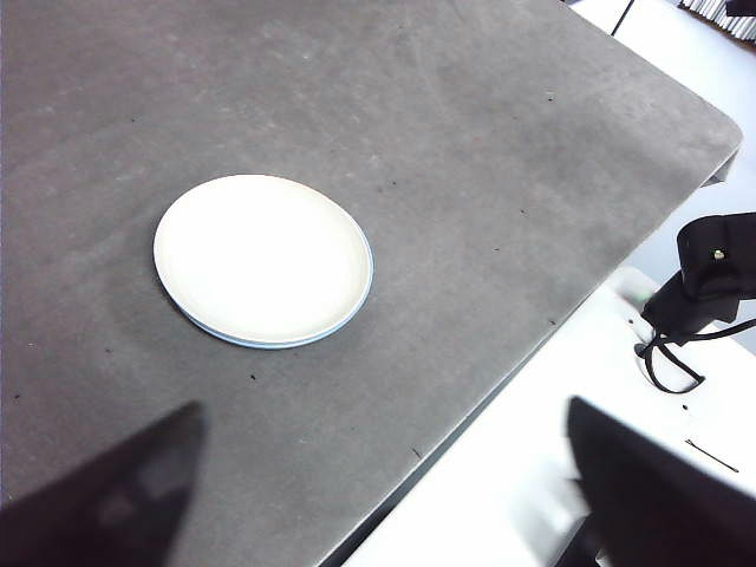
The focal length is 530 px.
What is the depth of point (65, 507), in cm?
7.9
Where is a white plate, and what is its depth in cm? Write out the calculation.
Position in the image: (264, 260)
Edge pixels: (155, 261), (371, 261)
Apparent size = 371 − 155 = 216 px
Physical size ≈ 20.6 cm
Depth = focal length × physical size ÷ apparent size = 530 × 20.6 ÷ 216 = 50.5 cm
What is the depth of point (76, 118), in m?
0.605
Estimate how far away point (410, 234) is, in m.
0.612
